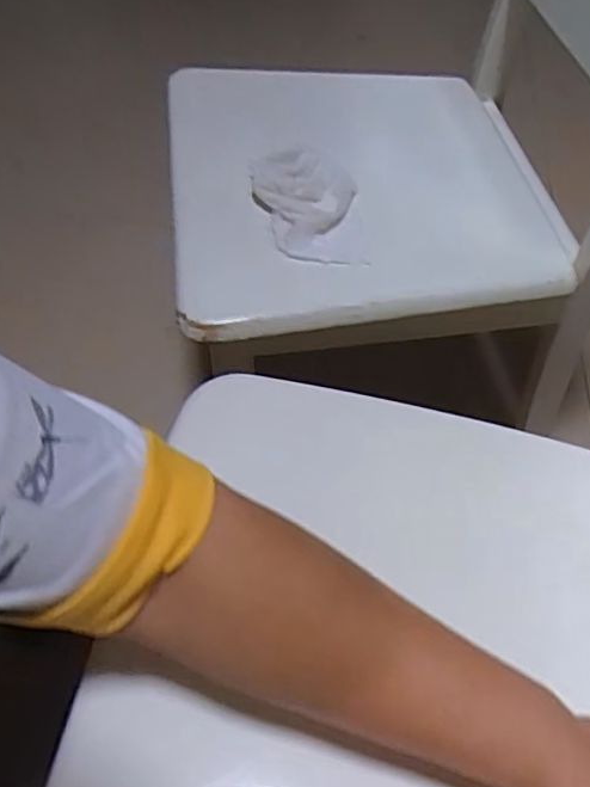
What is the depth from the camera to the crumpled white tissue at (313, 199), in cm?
66.3
